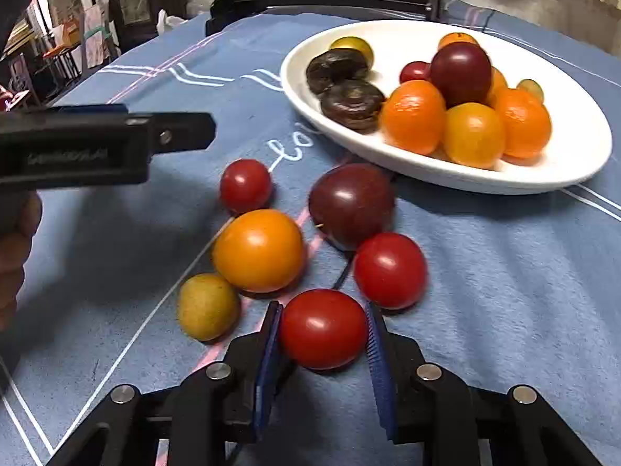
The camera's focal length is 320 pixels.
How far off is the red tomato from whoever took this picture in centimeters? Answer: 10
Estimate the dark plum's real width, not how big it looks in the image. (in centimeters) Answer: 4
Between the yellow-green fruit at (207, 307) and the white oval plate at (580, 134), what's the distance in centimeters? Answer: 26
